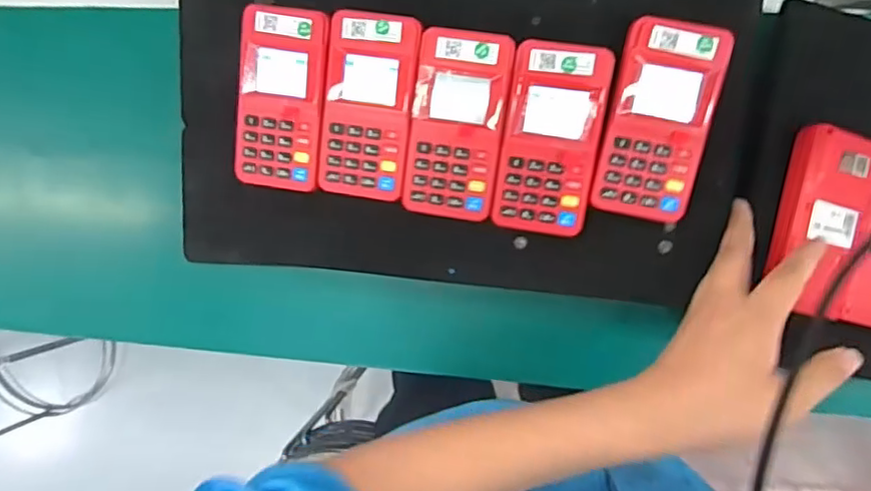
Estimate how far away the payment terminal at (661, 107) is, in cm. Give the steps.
Edges: (684, 22), (639, 218)
True size ≈ 13.0 cm
Size in the image = sqrt((684 - 639)^2 + (218 - 22)^2) = 201 px
Focal length ≈ 580 px
Depth = focal length * true size / size in the image = 580 * 13.0 / 201 = 37.5 cm
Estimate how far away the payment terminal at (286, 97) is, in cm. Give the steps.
Edges: (287, 7), (274, 188)
True size ≈ 12.9 cm
Size in the image = sqrt((287 - 274)^2 + (188 - 7)^2) = 181 px
Depth = focal length * true size / size in the image = 580 * 12.9 / 181 = 41.3 cm
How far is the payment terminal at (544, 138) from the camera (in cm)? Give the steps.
Edges: (567, 43), (534, 232)
True size ≈ 12.6 cm
Size in the image = sqrt((567 - 534)^2 + (232 - 43)^2) = 192 px
Depth = focal length * true size / size in the image = 580 * 12.6 / 192 = 38.1 cm
